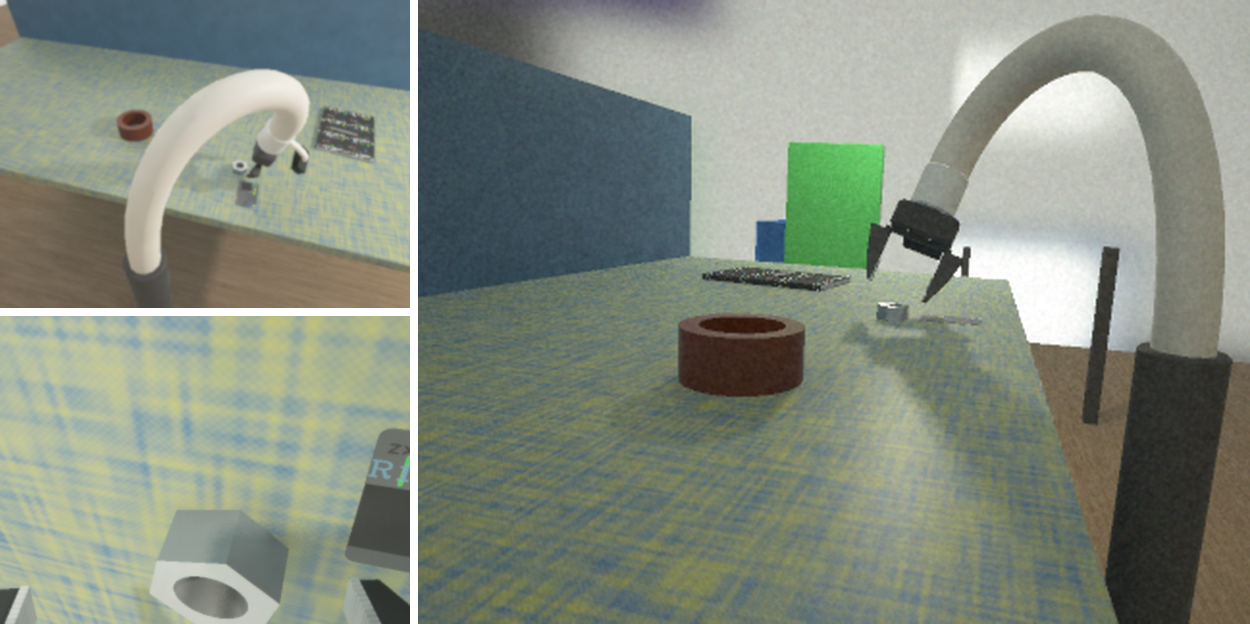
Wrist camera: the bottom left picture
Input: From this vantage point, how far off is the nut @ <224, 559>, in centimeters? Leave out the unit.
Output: 13.3
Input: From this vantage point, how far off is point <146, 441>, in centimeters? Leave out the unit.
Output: 13.5
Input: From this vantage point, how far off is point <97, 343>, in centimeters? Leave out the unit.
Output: 11.4
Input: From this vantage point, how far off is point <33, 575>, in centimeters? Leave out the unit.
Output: 22.3
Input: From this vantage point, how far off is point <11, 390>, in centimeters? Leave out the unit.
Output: 13.4
